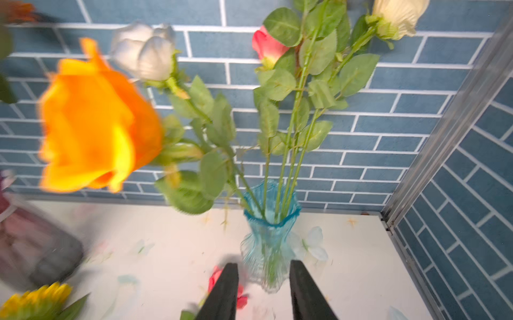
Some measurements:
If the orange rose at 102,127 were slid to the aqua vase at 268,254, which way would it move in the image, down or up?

down

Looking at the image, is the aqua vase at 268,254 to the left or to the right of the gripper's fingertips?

right

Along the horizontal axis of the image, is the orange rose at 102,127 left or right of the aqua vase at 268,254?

left

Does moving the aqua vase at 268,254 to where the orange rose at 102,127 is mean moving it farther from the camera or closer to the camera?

closer

